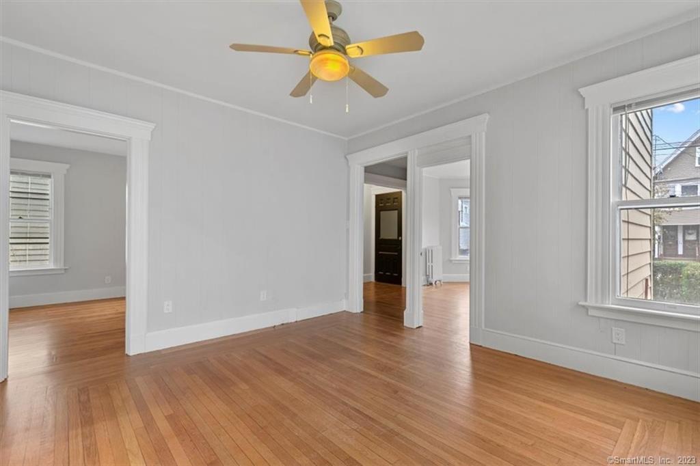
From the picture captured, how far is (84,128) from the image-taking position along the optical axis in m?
3.01

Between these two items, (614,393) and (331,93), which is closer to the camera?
(614,393)

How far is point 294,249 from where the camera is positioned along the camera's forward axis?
4.57m

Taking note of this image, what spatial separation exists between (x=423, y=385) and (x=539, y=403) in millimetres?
805

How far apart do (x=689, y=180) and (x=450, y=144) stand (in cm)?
206

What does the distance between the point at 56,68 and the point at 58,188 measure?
3.81 metres

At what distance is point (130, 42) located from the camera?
2.67 meters

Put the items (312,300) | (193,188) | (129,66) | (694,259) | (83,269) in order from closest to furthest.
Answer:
1. (694,259)
2. (129,66)
3. (193,188)
4. (312,300)
5. (83,269)

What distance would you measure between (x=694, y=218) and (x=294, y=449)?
321 centimetres

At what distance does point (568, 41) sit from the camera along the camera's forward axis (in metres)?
2.63

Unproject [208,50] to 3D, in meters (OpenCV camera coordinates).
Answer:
(-1.20, -1.54, 2.77)

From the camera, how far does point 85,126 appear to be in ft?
9.87

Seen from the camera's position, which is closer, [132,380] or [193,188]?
[132,380]

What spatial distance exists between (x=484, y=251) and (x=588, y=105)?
5.20ft

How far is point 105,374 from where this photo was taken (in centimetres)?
279

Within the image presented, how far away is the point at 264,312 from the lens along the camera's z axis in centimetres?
423

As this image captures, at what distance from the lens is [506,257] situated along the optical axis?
3.34 meters

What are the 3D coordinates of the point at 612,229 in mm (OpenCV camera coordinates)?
(2177, -25, 2709)

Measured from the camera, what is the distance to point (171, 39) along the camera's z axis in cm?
262

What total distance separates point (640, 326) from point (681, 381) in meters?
0.41

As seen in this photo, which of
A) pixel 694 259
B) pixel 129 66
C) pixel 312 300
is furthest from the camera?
pixel 312 300

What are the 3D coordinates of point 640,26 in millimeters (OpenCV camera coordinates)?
(2164, -1538, 2434)

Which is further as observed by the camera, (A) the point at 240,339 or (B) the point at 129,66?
(A) the point at 240,339
